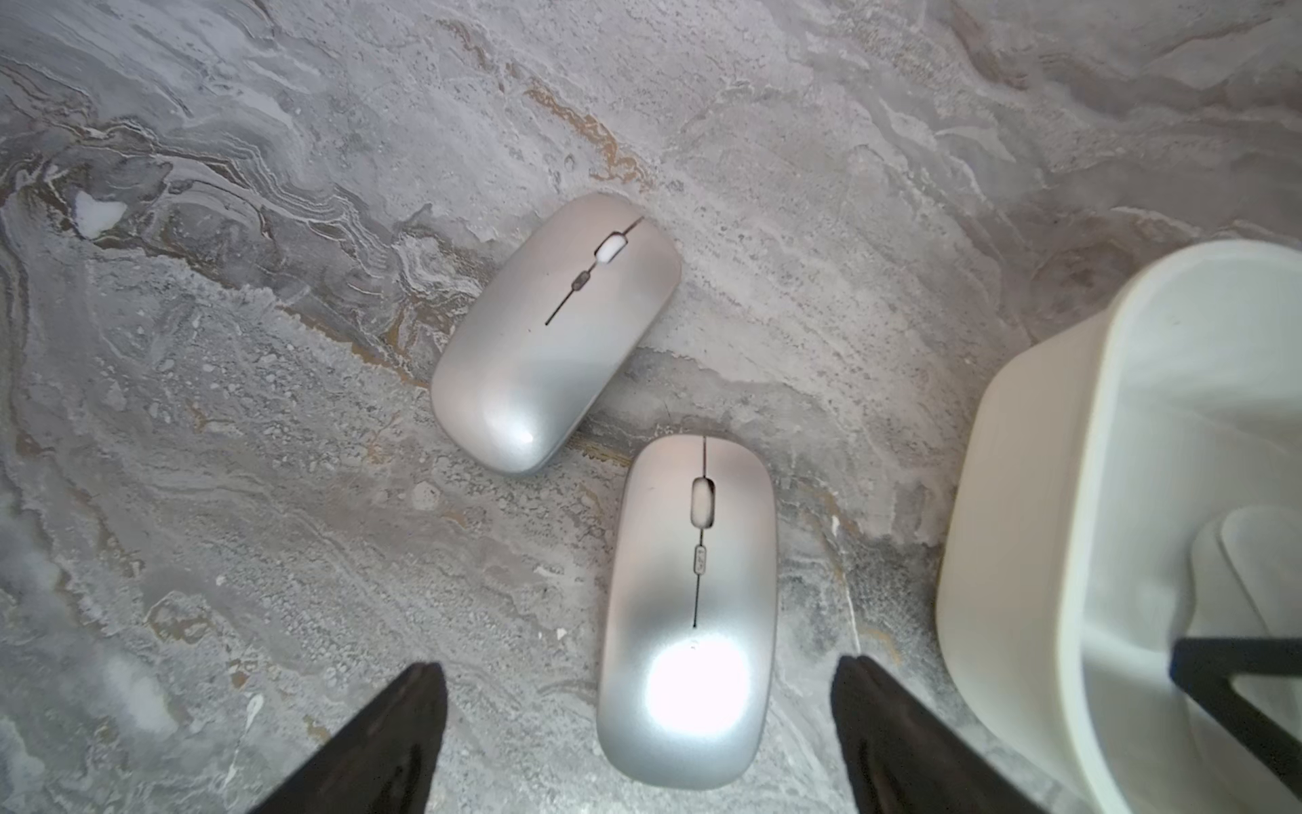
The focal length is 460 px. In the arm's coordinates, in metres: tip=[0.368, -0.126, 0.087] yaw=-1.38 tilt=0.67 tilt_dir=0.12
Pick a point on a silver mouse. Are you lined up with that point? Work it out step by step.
Silver mouse: at (690, 605)
Spot straight below the gripper: (630, 618)
Error right in the picture ≈ 0.019 m
Error up in the picture ≈ 0.003 m
Picture right, in the arm's axes = (cos(yaw), sin(yaw)) = (cos(-1.38), sin(-1.38)) = (0.190, -0.982)
Picture up, in the arm's axes = (-sin(yaw), cos(yaw)) = (0.982, 0.190)
Move = error right · picture right + error up · picture up = 0.019 · (0.190, -0.982) + 0.003 · (0.982, 0.190) = (0.007, -0.018) m
Goal = tip + move = (0.368, -0.126) + (0.007, -0.018) = (0.375, -0.144) m
Length of the move = √(0.007² + (-0.018)²) = 0.019 m
Lined up (within 0.02 m)? 0.019 < 0.02, so yes
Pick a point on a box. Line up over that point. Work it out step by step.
Box: at (1021, 562)
Spot straight below the gripper: (630, 618)
Error right in the picture ≈ 0.101 m
Error up in the picture ≈ 0.019 m
Picture right, in the arm's axes = (cos(yaw), sin(yaw)) = (cos(-1.38), sin(-1.38)) = (0.190, -0.982)
Picture up, in the arm's axes = (-sin(yaw), cos(yaw)) = (0.982, 0.190)
Move = error right · picture right + error up · picture up = 0.101 · (0.190, -0.982) + 0.019 · (0.982, 0.190) = (0.038, -0.096) m
Goal = tip + move = (0.368, -0.126) + (0.038, -0.096) = (0.406, -0.222) m
Length of the move = √(0.038² + (-0.096)²) = 0.103 m
Lined up before moving (within 0.02 m)? 0.103 ≥ 0.02, so no
